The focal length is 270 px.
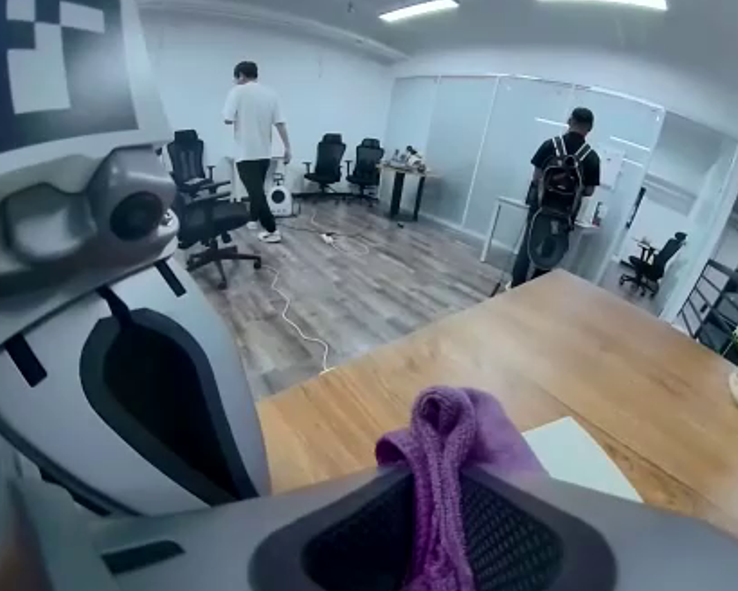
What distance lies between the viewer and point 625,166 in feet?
6.706

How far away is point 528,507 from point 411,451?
0.050 metres

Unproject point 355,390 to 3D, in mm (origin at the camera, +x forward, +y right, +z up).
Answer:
(231, -14, -82)

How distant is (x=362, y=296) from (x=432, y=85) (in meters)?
3.757

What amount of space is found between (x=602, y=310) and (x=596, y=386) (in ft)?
0.934

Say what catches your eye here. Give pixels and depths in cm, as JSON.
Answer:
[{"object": "cloth", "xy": [445, 498], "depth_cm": 8.0}]

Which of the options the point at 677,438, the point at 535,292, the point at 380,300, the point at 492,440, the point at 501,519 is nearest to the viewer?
the point at 501,519

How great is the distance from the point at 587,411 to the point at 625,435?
0.158 ft

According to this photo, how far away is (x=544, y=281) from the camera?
0.507 m

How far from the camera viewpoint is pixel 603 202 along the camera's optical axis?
89.90 inches

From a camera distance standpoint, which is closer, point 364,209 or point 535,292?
point 535,292

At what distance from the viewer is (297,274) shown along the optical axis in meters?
2.142

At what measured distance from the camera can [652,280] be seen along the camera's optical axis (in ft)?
8.214

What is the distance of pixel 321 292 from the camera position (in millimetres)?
1919

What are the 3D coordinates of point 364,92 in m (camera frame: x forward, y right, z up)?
(4.109, -0.226, 3.347)

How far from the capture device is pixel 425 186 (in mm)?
4042

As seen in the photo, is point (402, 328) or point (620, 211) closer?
point (402, 328)

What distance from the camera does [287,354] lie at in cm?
134.8
